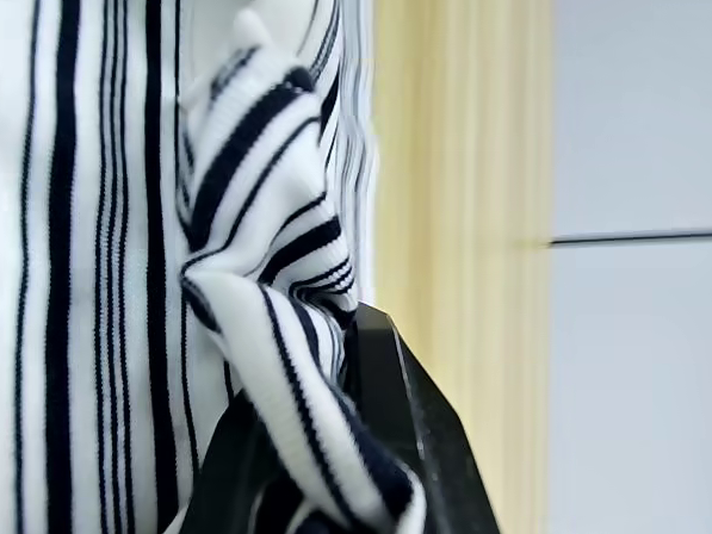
Of the two, the point at [203, 38] and the point at [363, 198], the farther is the point at [363, 198].
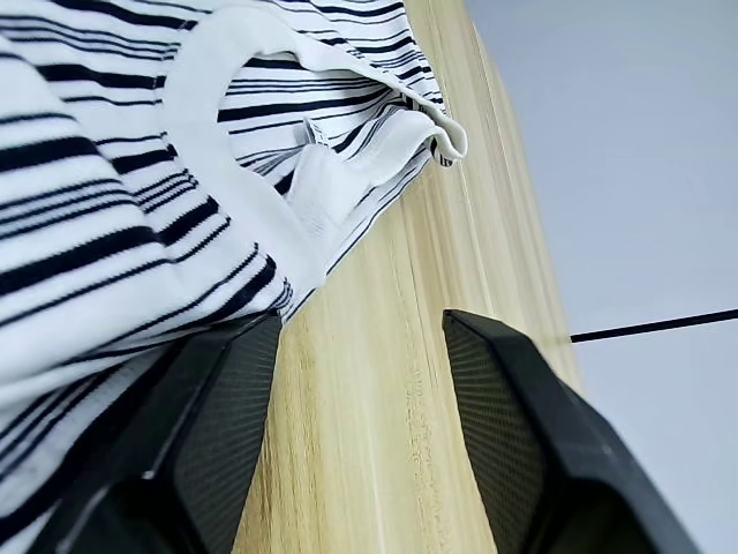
Of the two, the point at [156, 364] and the point at [363, 252], the farther is the point at [363, 252].
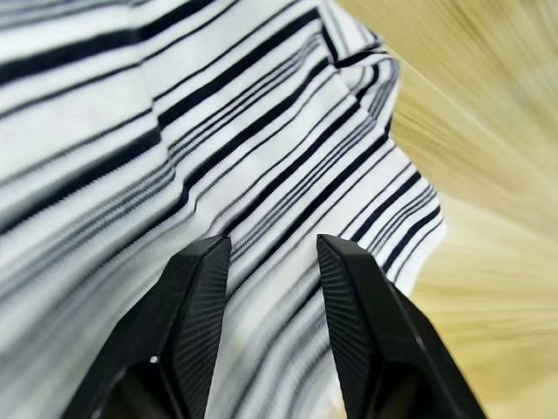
Of the two, the point at [162, 28] and the point at [35, 181], the farther is the point at [162, 28].
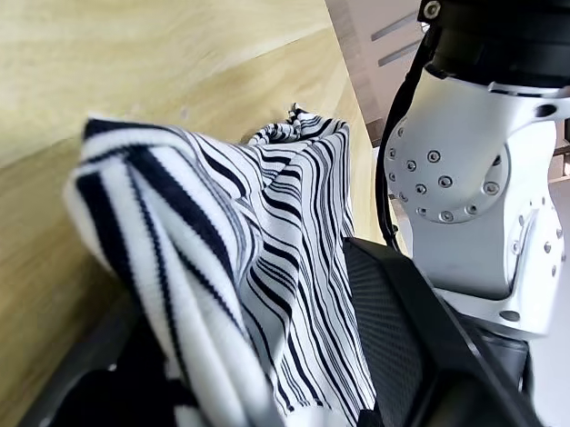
Of the two, the point at [111, 34] and the point at [554, 245], the farther is the point at [554, 245].
